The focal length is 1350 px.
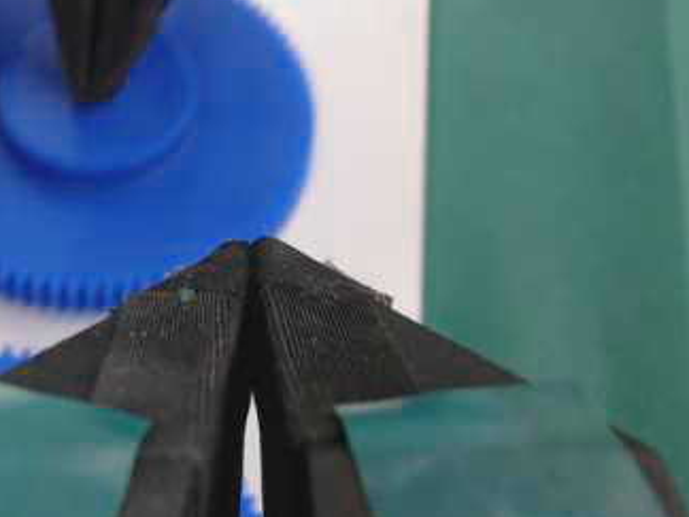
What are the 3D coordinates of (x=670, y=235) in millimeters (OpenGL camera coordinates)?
(91, 7, -388)

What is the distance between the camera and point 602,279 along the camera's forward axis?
0.378m

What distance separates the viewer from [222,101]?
0.371 meters

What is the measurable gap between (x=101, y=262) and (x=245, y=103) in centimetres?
6.4

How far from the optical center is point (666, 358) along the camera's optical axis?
0.368 m

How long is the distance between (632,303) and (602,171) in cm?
4.4

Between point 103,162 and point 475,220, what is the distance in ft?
0.347

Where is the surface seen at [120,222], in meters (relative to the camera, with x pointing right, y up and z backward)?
(-0.058, 0.009, -0.346)

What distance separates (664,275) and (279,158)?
0.362 ft

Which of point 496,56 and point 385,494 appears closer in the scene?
point 385,494

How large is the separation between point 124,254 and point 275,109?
0.205 feet

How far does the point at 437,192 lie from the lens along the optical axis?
1.260ft

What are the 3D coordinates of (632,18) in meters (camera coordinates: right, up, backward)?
(0.090, 0.075, -0.432)

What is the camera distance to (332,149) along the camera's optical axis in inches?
15.13

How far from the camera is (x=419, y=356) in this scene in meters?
0.108

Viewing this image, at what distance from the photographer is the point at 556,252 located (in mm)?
380

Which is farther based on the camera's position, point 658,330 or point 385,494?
point 658,330

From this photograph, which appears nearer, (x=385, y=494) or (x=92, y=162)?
(x=385, y=494)

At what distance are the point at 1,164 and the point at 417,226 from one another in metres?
0.115

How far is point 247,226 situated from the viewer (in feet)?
1.149

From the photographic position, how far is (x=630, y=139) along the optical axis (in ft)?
1.329
